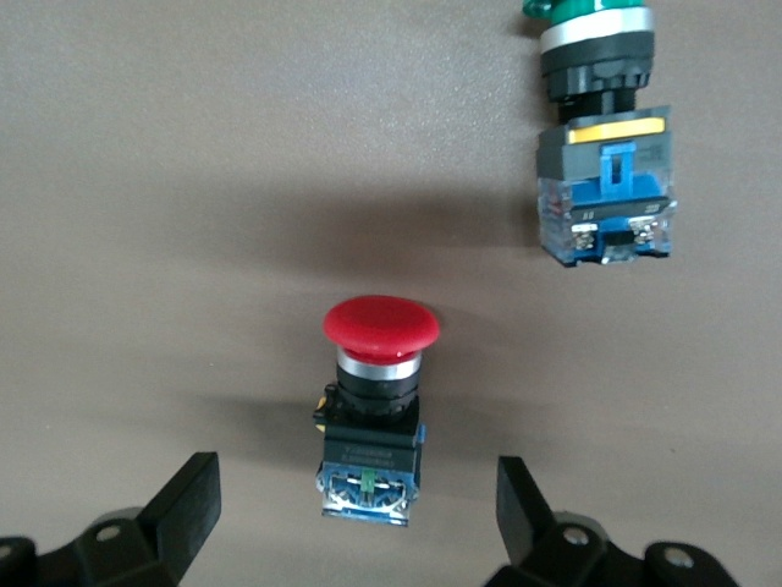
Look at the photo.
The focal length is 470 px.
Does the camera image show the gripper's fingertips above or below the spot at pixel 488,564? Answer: In the camera image, the gripper's fingertips are above the spot at pixel 488,564.
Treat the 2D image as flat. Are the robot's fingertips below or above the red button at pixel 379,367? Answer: In the 2D image, the robot's fingertips are below the red button at pixel 379,367.
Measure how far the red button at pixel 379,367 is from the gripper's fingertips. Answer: About 0.039 m straight-line.
